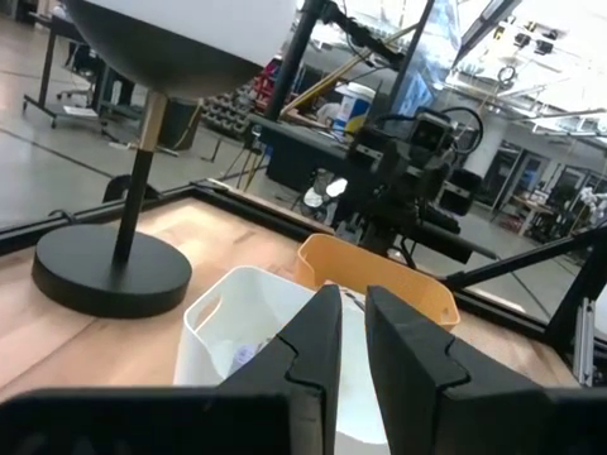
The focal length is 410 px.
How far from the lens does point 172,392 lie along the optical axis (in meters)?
0.035

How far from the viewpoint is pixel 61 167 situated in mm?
2962

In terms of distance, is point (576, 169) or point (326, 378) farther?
point (576, 169)

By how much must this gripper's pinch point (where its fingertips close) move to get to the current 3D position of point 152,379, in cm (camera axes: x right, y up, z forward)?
(-14.6, -11.3, 25.1)

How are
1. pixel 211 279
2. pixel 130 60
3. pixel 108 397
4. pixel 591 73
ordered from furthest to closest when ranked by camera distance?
pixel 591 73, pixel 211 279, pixel 130 60, pixel 108 397

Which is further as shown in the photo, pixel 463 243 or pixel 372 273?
pixel 463 243

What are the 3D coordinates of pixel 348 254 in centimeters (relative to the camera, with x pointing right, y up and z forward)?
(6.9, -4.2, 62.3)

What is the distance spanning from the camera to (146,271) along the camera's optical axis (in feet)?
1.531

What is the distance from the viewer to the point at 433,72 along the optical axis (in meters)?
1.339

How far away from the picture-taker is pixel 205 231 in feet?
2.321

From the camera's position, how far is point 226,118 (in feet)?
15.579

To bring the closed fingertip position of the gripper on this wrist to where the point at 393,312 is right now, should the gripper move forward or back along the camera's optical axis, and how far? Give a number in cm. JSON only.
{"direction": "back", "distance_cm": 2.3}

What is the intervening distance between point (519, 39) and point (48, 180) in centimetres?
482.9

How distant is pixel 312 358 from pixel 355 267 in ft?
1.856

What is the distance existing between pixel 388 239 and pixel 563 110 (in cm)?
478.8

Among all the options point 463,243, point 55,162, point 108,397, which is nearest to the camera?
point 108,397

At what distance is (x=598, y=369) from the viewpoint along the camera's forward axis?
2.281ft

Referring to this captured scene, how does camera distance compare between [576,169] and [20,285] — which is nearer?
[20,285]

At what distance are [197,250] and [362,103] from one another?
128.8 centimetres

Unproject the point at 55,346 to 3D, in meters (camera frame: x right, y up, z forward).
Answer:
(-0.212, -0.102, 0.352)

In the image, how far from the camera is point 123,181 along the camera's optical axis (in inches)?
27.36

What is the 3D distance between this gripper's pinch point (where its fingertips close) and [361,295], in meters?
0.503

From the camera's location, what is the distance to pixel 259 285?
1.350ft

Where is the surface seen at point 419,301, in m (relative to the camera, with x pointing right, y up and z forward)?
(0.176, -0.112, 0.614)

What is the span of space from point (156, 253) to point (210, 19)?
0.945 feet

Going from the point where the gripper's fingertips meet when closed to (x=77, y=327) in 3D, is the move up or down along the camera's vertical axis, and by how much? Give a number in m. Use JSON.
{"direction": "down", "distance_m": 0.073}

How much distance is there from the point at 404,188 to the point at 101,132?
4056mm
